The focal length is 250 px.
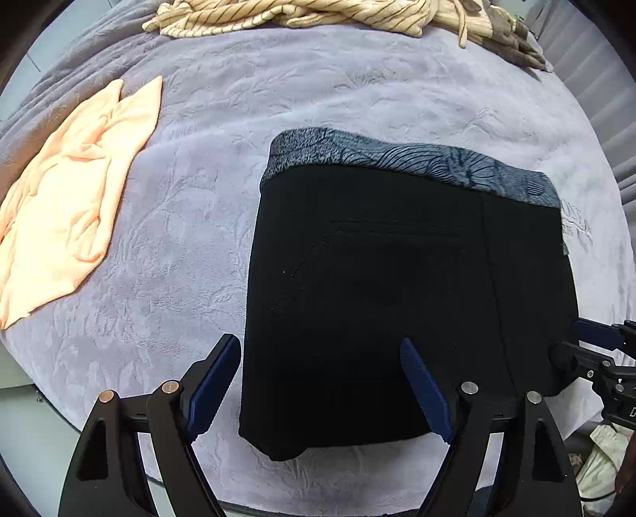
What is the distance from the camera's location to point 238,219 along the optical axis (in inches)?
7.02

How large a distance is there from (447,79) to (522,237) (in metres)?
0.235

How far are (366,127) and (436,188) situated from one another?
0.113 metres

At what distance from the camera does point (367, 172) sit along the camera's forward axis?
0.128 m

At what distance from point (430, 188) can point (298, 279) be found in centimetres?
9.6

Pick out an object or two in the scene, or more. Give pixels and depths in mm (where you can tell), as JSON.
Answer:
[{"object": "lilac blanket", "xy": [247, 103], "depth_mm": 202}, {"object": "patterned blue-grey band", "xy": [397, 158]}, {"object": "pants", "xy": [405, 294], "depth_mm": 123}, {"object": "crumpled peach cloth", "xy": [67, 207]}]

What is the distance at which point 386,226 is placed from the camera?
0.125 m

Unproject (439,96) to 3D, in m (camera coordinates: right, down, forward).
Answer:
(0.139, -0.198, 0.200)

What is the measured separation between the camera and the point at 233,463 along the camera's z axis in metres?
0.136

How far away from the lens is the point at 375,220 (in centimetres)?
12.5

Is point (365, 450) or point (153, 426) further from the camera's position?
point (365, 450)

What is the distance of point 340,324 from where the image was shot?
0.118 metres

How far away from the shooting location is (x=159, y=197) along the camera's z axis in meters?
0.178

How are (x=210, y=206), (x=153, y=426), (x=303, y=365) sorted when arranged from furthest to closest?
(x=210, y=206)
(x=303, y=365)
(x=153, y=426)

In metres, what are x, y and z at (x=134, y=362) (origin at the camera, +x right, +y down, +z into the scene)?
(-0.154, 0.079, 0.148)

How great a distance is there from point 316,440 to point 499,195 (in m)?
0.201

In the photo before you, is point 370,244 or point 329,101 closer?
point 370,244

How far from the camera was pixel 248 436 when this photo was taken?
11.3 cm
